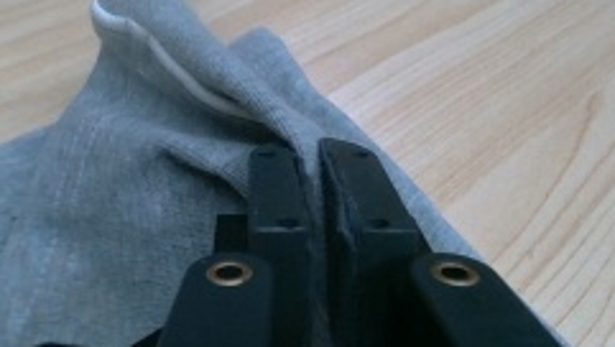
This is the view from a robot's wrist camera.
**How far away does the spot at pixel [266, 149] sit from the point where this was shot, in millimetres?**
112

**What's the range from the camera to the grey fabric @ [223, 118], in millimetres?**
138

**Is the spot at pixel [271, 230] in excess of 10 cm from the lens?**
nope

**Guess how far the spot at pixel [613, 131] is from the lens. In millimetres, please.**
213

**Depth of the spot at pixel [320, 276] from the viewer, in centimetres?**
9.8

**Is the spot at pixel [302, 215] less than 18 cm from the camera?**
yep

